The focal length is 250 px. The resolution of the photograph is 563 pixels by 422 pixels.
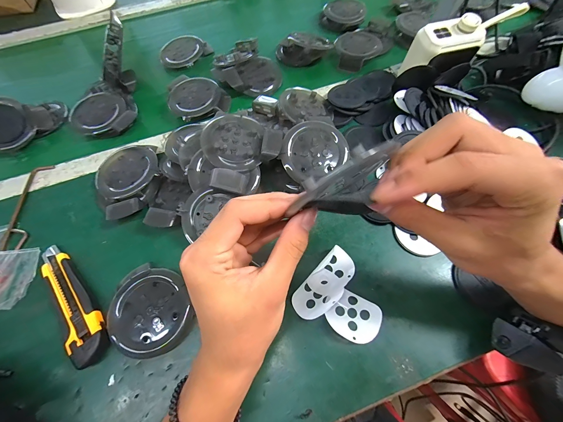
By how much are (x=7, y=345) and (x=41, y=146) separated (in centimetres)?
33.4

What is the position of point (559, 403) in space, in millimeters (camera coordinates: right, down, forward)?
(502, 347, 443)

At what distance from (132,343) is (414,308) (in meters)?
0.31

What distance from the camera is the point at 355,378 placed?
0.25m

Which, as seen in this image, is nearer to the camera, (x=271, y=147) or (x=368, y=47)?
(x=271, y=147)

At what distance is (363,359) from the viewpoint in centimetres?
25.5

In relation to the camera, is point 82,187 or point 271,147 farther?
point 82,187

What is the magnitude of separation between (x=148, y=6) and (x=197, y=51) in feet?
0.80

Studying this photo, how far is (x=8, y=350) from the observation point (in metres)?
0.27

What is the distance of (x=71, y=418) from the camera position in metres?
0.24

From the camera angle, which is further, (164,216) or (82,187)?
(82,187)

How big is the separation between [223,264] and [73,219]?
31.1cm

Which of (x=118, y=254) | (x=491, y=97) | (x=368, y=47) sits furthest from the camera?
(x=368, y=47)

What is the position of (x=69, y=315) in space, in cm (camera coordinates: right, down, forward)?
(-23.5, 11.6, 27.2)

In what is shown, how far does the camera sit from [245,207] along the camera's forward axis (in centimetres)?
15.9

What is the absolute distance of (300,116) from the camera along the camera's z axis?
0.37m

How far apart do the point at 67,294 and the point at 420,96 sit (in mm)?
536

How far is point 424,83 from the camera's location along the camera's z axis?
381 mm

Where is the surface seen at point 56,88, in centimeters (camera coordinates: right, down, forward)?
(-63.4, -34.5, 69.3)

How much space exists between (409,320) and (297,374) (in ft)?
0.45

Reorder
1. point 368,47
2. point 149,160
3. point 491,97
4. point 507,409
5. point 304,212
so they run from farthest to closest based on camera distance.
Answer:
1. point 507,409
2. point 368,47
3. point 491,97
4. point 149,160
5. point 304,212

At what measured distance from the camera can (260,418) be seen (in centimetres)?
24.0

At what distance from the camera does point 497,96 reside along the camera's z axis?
0.40 metres
